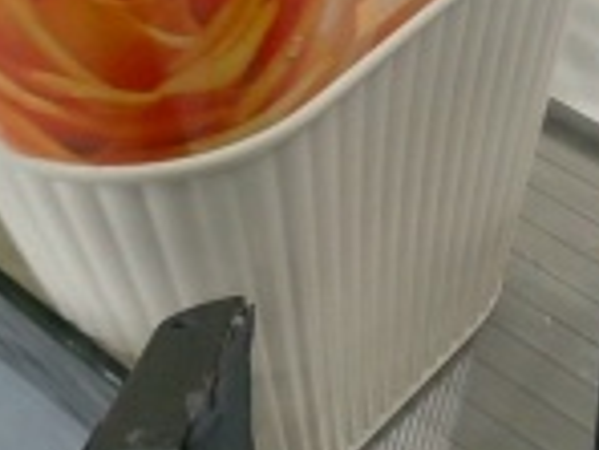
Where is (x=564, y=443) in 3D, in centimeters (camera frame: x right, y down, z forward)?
(6.0, 4.9, 19.1)

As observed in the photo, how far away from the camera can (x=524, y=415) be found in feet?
0.640

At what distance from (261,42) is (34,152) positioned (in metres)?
0.025

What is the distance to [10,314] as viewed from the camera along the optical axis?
14.3cm

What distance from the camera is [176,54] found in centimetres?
8.0

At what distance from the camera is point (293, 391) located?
134 millimetres

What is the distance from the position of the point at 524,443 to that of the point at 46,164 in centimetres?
13.8

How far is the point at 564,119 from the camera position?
24.3 cm

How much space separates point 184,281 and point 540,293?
141 mm

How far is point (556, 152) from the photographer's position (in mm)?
237

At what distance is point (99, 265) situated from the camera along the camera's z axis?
10.0cm

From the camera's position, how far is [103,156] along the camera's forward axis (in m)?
0.088

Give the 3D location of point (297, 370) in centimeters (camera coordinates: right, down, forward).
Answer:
(0.0, 2.2, 13.0)

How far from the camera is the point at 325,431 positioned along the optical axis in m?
0.162

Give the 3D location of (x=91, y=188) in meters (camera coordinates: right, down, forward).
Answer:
(-0.021, -0.004, 0.092)
